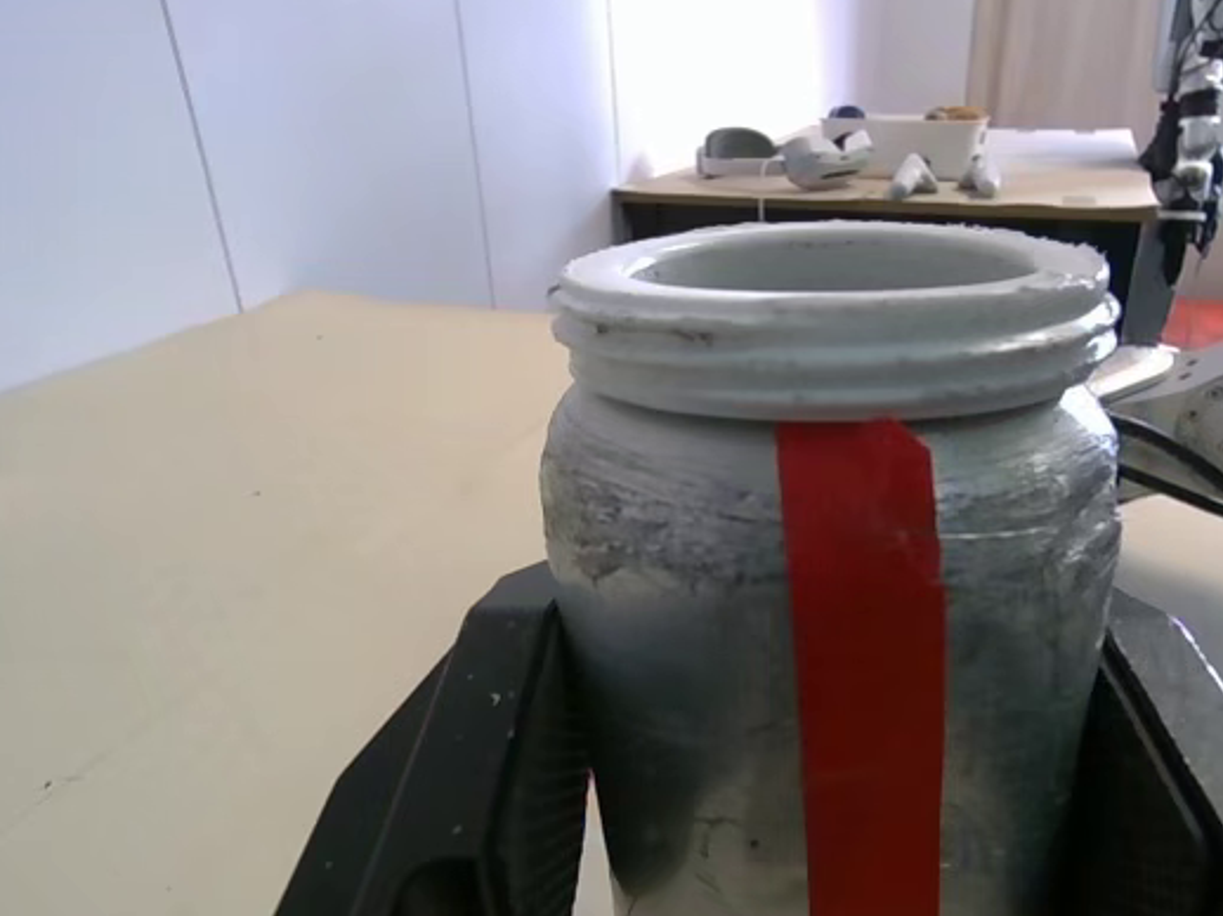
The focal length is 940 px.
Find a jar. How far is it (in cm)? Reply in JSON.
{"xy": [740, 355], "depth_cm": 5.9}
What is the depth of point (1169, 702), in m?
0.067
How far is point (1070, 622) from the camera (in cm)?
6.5
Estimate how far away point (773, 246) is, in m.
0.086
